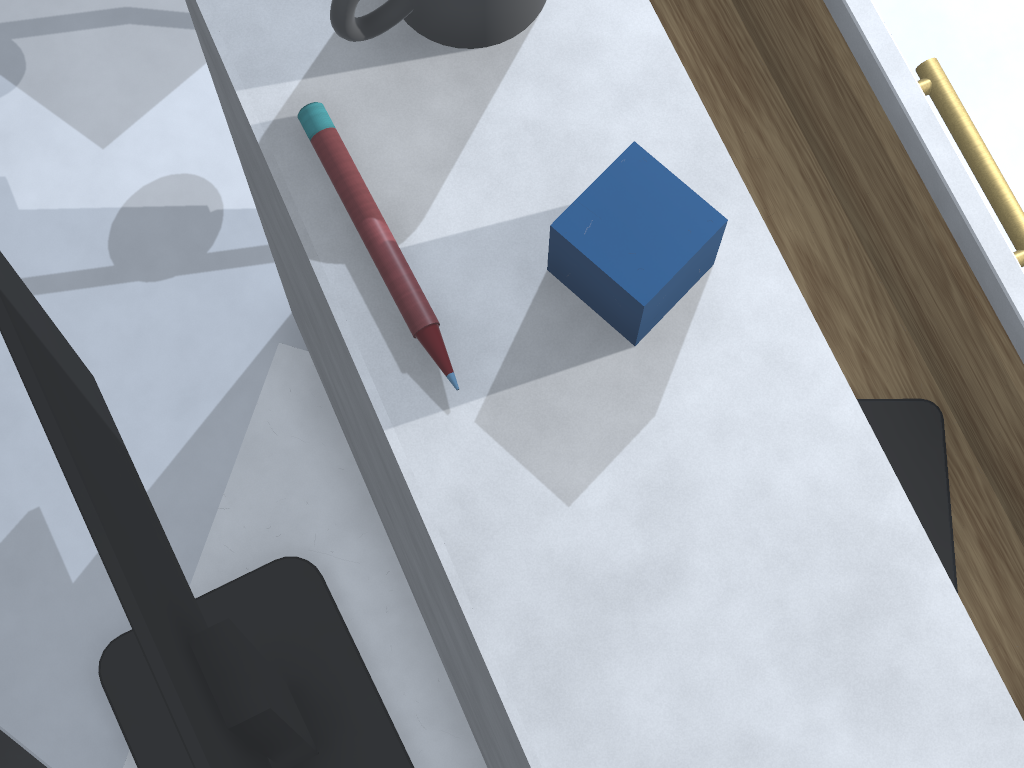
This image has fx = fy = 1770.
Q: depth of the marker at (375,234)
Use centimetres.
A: The marker at (375,234) sits about 72.0 centimeters away.
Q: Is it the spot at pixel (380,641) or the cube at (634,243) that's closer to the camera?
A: The cube at (634,243).
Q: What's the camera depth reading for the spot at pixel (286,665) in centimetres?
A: Maybe 123.5 centimeters.
